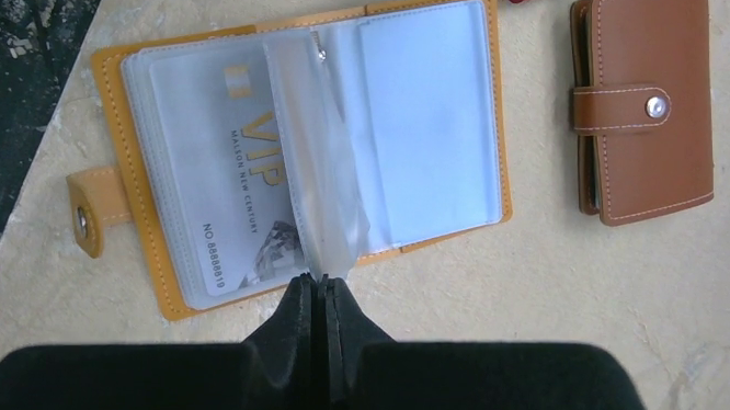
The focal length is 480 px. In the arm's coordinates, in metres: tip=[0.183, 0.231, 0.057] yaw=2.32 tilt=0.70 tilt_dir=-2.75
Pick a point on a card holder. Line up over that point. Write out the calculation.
Card holder: at (641, 93)
Spot straight below the gripper: (282, 258)
Offset right in the image ≈ 0.156 m
Offset up in the image ≈ 0.069 m
Image right, in the arm's axes = (cos(yaw), sin(yaw)) = (cos(2.32), sin(2.32)) = (-0.681, 0.732)
Image up, in the arm's axes = (-sin(yaw), cos(yaw)) = (-0.732, -0.681)
Move = offset right · image right + offset up · image up = 0.156 · (-0.681, 0.732) + 0.069 · (-0.732, -0.681) = (-0.157, 0.067) m
Goal = tip + move = (0.183, 0.231) + (-0.157, 0.067) = (0.026, 0.298) m
Distance to move = √((-0.157)² + 0.067²) = 0.171 m
Lined up to begin with (within 0.02 m)? 0.171 ≥ 0.02, so no
